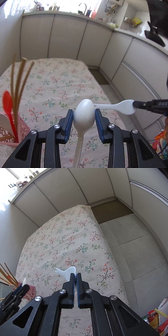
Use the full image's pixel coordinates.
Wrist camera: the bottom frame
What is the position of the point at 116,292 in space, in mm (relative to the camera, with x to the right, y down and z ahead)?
(99, 116, 199)

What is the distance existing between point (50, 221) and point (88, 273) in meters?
0.481

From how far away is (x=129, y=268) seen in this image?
493 mm

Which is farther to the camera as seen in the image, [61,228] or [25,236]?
[25,236]

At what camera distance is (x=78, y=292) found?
80 millimetres

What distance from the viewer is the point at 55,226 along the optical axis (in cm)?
47.6

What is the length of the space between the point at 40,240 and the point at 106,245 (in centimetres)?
42.6

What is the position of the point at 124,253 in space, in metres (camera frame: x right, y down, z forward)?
(0.312, 0.006, 0.559)

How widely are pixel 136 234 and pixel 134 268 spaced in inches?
12.12

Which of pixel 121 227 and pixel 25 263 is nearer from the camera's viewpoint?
pixel 25 263

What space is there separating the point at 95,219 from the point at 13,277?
511 mm

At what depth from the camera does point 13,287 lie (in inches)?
8.74

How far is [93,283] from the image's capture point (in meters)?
0.238

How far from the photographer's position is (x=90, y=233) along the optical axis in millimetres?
339

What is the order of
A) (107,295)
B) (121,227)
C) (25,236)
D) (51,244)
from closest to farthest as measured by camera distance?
1. (107,295)
2. (51,244)
3. (121,227)
4. (25,236)

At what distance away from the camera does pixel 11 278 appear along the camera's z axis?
197 mm

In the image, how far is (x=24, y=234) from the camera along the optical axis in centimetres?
73.8
